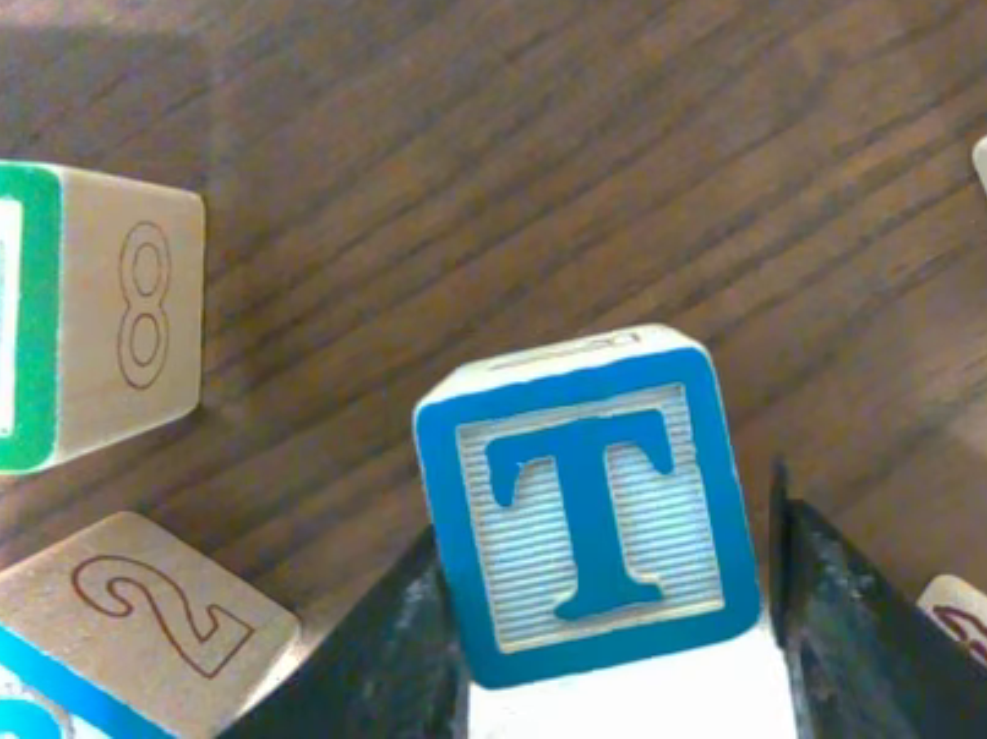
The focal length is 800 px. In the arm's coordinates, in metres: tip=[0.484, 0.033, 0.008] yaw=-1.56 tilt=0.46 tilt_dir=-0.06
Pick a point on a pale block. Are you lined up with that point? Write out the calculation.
Pale block: at (15, 270)
Going straight down, the gripper lands at: (602, 585)
Offset right in the picture ≈ -0.057 m
Offset up in the picture ≈ 0.036 m
Picture right, in the arm's axes = (cos(yaw), sin(yaw)) = (cos(-1.56), sin(-1.56)) = (0.011, -1.000)
Picture up, in the arm's axes = (-sin(yaw), cos(yaw)) = (1.000, 0.011)
Move = offset right * picture right + offset up * picture up = -0.057 * (0.011, -1.000) + 0.036 * (1.000, 0.011) = (0.035, 0.057) m
Goal = tip + move = (0.484, 0.033) + (0.035, 0.057) = (0.519, 0.090) m
Length of the move = sqrt(0.035^2 + 0.057^2) = 0.067 m
Lined up (within 0.02 m)? 0.067 >= 0.02, so no
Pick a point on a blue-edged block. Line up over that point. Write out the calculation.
Blue-edged block: at (571, 431)
Going straight down, the gripper lands at: (602, 585)
Offset right in the picture ≈ -0.004 m
Offset up in the picture ≈ 0.021 m
Picture right, in the arm's axes = (cos(yaw), sin(yaw)) = (cos(-1.56), sin(-1.56)) = (0.011, -1.000)
Picture up, in the arm's axes = (-sin(yaw), cos(yaw)) = (1.000, 0.011)
Move = offset right * picture right + offset up * picture up = -0.004 * (0.011, -1.000) + 0.021 * (1.000, 0.011) = (0.021, 0.004) m
Goal = tip + move = (0.484, 0.033) + (0.021, 0.004) = (0.505, 0.037) m
Length of the move = sqrt(0.021^2 + 0.004^2) = 0.021 m
Lined up already (within 0.02 m)? 0.021 >= 0.02, so no
